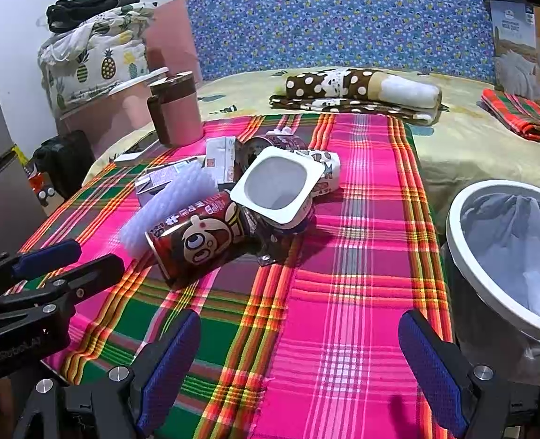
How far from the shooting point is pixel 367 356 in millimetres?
164

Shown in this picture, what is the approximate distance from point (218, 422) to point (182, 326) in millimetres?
90

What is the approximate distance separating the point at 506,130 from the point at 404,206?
678 millimetres

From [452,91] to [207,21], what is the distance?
131.9 centimetres

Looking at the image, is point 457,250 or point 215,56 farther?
point 215,56

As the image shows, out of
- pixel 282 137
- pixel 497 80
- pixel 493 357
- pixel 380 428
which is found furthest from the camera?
pixel 497 80

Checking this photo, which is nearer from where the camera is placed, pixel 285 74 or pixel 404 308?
pixel 404 308

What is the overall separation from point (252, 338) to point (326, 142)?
32.8 centimetres

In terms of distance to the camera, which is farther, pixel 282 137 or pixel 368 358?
pixel 282 137

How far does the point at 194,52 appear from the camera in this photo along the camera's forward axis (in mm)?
1468

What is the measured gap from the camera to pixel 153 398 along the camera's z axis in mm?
67

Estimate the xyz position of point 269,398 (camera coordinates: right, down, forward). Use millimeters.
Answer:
(-2, 108, 152)

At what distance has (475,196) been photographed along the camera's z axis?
0.28 meters

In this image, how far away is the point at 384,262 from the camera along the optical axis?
0.748 ft

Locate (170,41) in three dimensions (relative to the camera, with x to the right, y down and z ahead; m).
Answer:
(-0.618, -1.078, 1.444)

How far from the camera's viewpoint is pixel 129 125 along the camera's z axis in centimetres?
111.4

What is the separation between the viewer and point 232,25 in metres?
1.33

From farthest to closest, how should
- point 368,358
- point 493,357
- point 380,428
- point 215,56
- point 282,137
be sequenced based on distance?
point 215,56, point 282,137, point 493,357, point 368,358, point 380,428

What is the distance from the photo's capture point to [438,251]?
0.742ft

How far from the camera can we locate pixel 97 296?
0.25 metres

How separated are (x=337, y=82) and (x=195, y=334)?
0.82 metres

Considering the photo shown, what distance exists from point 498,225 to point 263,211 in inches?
12.34

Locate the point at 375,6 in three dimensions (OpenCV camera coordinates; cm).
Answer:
(47.6, -104.8, 106.3)
